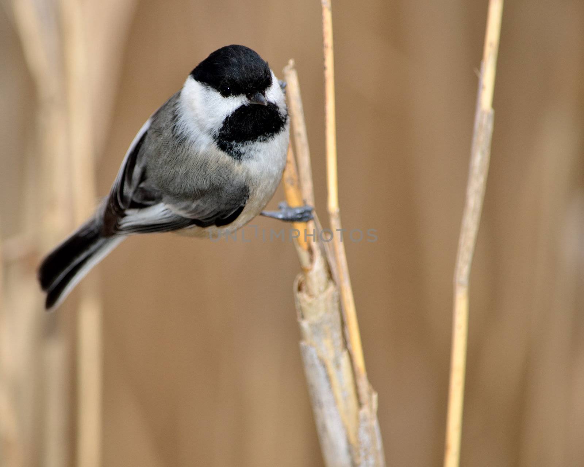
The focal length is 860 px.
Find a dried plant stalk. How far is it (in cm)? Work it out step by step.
Pixel: (327, 332)
Opposite edges: (286, 67), (350, 464)
Size in pixels = sqrt((350 - 286)^2 + (464 - 67)^2) = 402 px
Actual size ≈ 11.8 cm
Distance = focal length * actual size / size in pixels = 860 * 11.8 / 402 = 25.2 cm
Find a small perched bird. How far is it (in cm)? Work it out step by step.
Pixel: (190, 167)
Opposite edges: (45, 302), (281, 87)
Size in pixels = sqrt((281 - 45)^2 + (302 - 87)^2) = 319 px
Actual size ≈ 11.0 cm
Distance = focal length * actual size / size in pixels = 860 * 11.0 / 319 = 29.7 cm
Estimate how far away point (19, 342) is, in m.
0.296
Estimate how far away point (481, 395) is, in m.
0.338
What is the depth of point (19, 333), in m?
0.297
